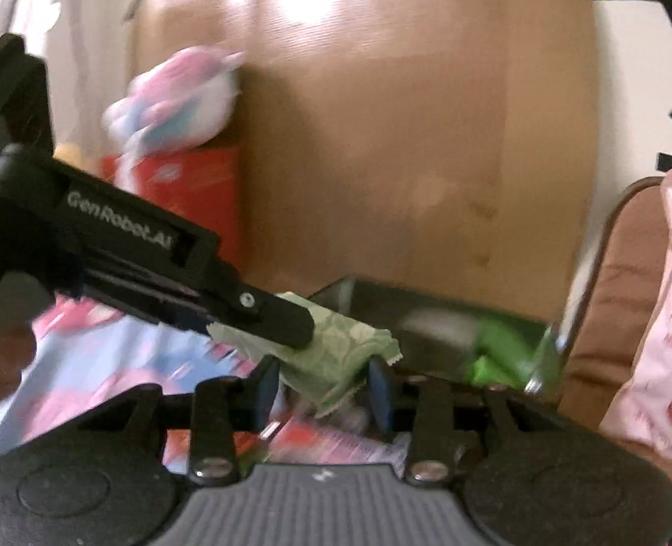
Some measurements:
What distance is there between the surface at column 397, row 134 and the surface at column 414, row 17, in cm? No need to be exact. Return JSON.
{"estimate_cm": 13}

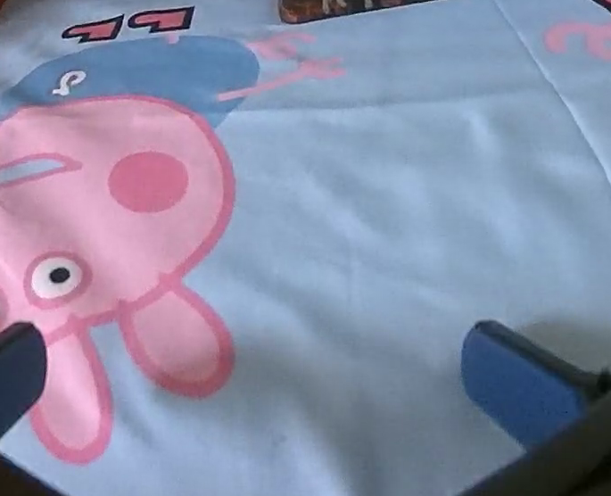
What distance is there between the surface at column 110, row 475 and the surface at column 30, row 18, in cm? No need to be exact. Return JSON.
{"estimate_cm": 32}

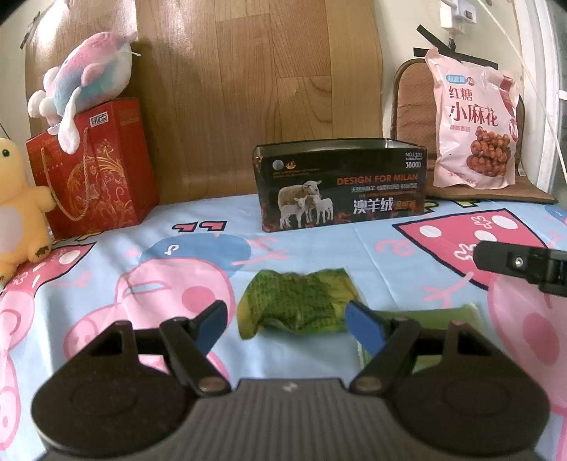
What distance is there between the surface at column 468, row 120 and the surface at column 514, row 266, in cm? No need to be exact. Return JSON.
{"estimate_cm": 33}

